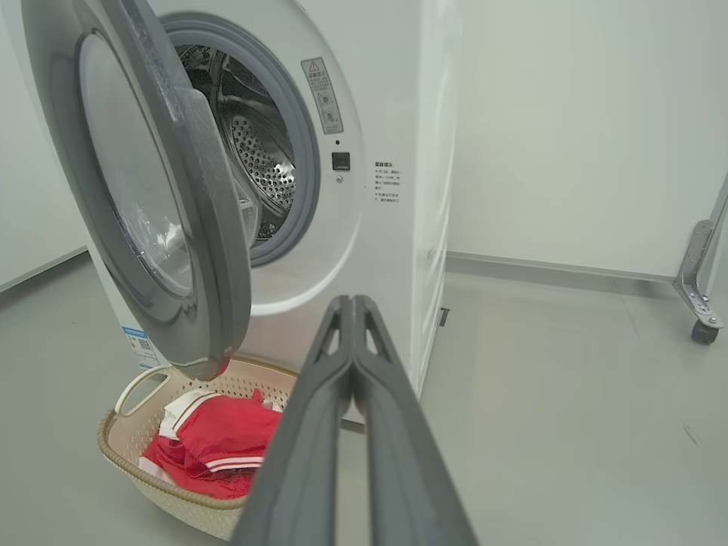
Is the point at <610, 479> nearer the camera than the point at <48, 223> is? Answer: yes
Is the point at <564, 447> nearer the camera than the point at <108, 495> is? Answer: no
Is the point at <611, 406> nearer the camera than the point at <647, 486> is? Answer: no
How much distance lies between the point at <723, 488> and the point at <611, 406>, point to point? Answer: 19.1 centimetres
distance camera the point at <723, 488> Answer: 54.5 centimetres
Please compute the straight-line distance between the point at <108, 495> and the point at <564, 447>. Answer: 75.4 centimetres
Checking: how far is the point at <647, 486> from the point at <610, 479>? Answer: 5.2 centimetres
